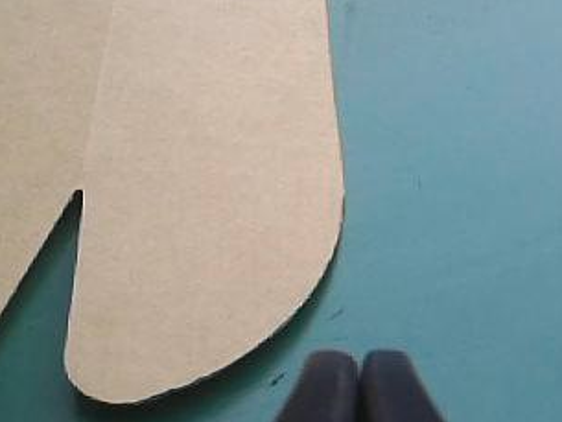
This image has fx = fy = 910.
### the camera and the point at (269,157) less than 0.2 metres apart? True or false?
False

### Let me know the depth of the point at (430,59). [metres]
About 0.421 metres from the camera.

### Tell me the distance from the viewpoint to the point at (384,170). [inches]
14.6 inches from the camera.

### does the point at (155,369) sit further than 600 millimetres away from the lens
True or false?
False

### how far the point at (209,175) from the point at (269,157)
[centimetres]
Best guess: 2.7 centimetres.

